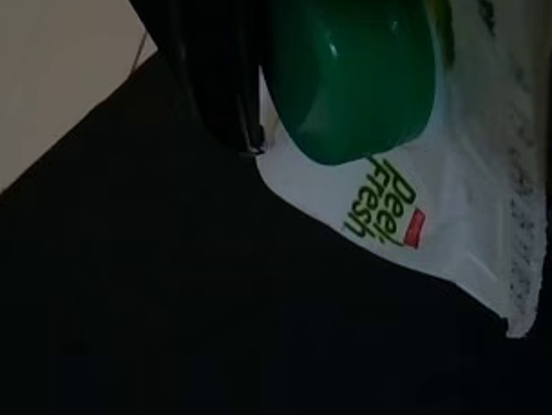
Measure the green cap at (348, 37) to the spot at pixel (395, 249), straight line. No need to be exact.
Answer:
Measured point to point, the green cap at (348, 37) and the spot at pixel (395, 249) are 5 centimeters apart.
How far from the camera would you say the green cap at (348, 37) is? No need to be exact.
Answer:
The range from the camera to the green cap at (348, 37) is 8 centimeters.
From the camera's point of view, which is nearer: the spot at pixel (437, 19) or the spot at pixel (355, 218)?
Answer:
Of the spot at pixel (437, 19) and the spot at pixel (355, 218), the lower depth value goes to the spot at pixel (437, 19).
